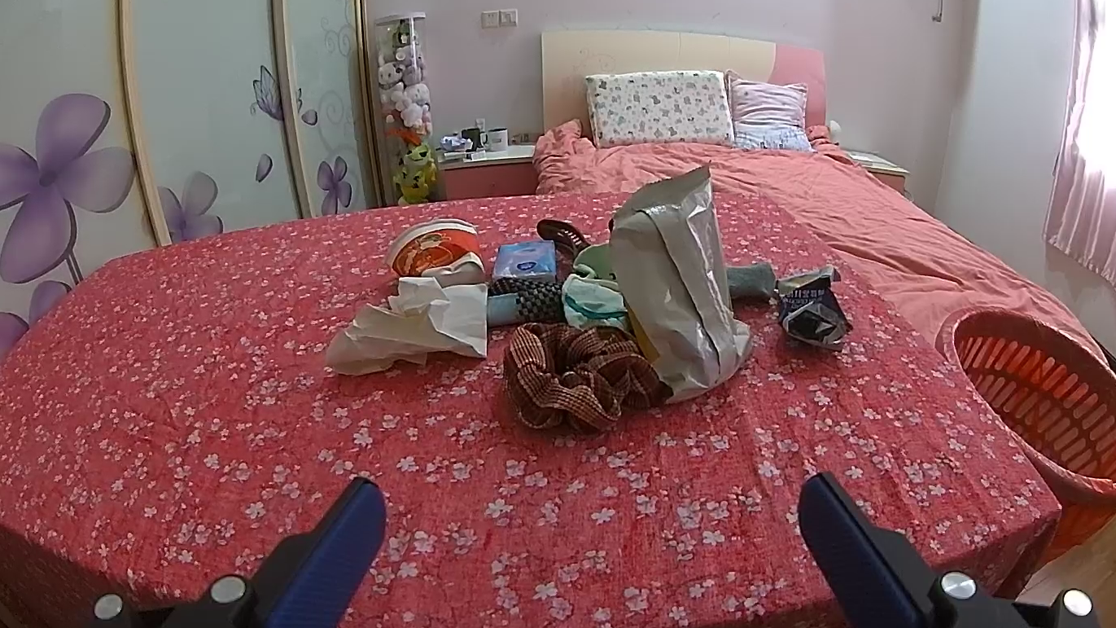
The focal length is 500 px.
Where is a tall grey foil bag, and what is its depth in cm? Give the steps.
Pixel: (682, 287)
Edges: (651, 183), (704, 392)
Size in pixels = √((704 − 651)² + (392 − 183)²) = 216 px
Real size ≈ 13.8 cm
Depth = focal length × real size ÷ size in pixels = 500 × 13.8 ÷ 216 = 31.9 cm
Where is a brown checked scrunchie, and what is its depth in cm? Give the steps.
Pixel: (578, 377)
Edges: (504, 376), (662, 382)
Size in pixels = √((662 − 504)² + (382 − 376)²) = 158 px
Real size ≈ 9.4 cm
Depth = focal length × real size ÷ size in pixels = 500 × 9.4 ÷ 158 = 29.7 cm
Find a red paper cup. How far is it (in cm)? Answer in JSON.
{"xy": [434, 251], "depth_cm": 41.4}
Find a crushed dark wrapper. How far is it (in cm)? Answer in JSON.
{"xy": [812, 308], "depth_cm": 34.4}
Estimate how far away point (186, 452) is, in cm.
24.8
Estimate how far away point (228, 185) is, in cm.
109.9
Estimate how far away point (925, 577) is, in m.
0.066
